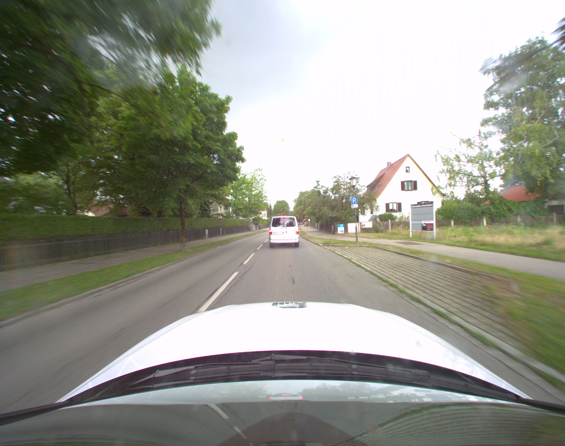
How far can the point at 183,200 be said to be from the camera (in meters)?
12.3

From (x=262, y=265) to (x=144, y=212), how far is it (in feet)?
52.4

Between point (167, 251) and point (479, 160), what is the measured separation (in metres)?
26.7

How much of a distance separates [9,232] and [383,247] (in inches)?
589

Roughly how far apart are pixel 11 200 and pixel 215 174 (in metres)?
9.85

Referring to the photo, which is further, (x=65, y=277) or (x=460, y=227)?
(x=460, y=227)

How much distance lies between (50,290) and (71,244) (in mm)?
5288

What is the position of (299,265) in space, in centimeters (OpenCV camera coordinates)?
(48, 156, 767)

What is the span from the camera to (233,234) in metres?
31.5

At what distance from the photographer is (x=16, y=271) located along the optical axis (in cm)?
759

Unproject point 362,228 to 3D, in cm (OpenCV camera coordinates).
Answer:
(749, 65, 2077)

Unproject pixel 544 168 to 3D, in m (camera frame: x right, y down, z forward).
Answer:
(20.97, -4.28, 17.20)

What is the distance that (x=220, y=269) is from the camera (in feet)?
24.1

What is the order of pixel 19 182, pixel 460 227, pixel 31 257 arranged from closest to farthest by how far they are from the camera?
pixel 31 257, pixel 19 182, pixel 460 227

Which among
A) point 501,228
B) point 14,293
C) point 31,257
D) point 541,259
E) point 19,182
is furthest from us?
point 501,228

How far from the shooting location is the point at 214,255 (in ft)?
36.7

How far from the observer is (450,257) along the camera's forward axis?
699 cm

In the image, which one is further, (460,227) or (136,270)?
(460,227)

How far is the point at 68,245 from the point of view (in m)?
9.30

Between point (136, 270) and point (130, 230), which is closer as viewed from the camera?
point (136, 270)

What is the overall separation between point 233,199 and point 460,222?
34035 mm

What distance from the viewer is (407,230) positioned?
16592 mm

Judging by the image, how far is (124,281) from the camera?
6.33 meters
